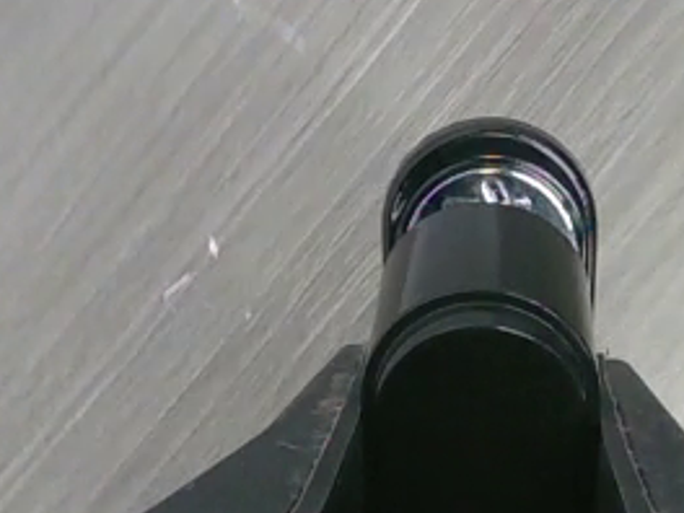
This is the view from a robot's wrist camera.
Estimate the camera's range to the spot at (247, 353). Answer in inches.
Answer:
Roughly 14.6 in.
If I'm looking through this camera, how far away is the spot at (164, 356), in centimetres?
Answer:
37.6 cm from the camera.
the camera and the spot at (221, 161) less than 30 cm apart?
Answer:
No.
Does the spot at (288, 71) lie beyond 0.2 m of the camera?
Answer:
Yes.
